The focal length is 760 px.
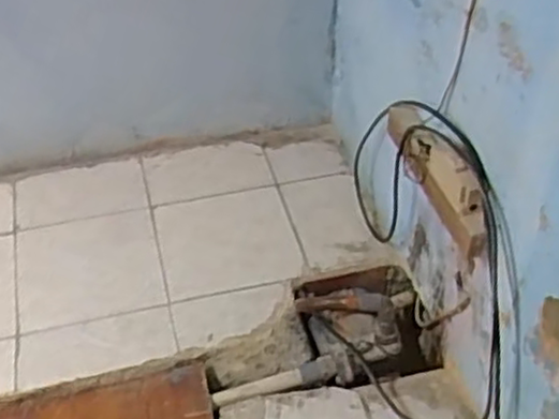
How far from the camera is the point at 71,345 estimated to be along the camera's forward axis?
59.49 inches

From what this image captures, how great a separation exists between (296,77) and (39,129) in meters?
0.645

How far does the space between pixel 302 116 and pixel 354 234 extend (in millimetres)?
408

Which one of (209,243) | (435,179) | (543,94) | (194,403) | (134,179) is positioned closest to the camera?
(543,94)

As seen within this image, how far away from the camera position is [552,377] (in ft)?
3.519

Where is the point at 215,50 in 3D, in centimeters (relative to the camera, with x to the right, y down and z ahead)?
(-16.3, -40.2, 193.3)

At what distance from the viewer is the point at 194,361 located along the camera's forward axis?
147.4 cm

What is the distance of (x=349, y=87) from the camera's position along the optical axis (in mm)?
1771

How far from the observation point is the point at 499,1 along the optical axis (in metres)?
1.018

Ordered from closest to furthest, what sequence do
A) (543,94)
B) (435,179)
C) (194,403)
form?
(543,94) < (435,179) < (194,403)

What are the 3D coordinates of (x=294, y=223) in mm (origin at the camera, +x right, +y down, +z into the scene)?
(34, 31, 1709)

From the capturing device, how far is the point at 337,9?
1700 mm

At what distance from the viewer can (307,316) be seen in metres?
1.509

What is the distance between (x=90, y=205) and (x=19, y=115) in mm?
301

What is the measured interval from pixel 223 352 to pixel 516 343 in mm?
572

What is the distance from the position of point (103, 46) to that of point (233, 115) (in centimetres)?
36.7

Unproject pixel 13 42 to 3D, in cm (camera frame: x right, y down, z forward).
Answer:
(-62.6, -39.4, 180.1)

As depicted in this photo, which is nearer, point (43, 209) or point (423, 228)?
point (423, 228)

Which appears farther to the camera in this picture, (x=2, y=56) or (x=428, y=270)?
(x=2, y=56)

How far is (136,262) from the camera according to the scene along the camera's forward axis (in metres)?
1.662

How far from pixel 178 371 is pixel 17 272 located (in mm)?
455

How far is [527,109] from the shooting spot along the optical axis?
1.012 metres
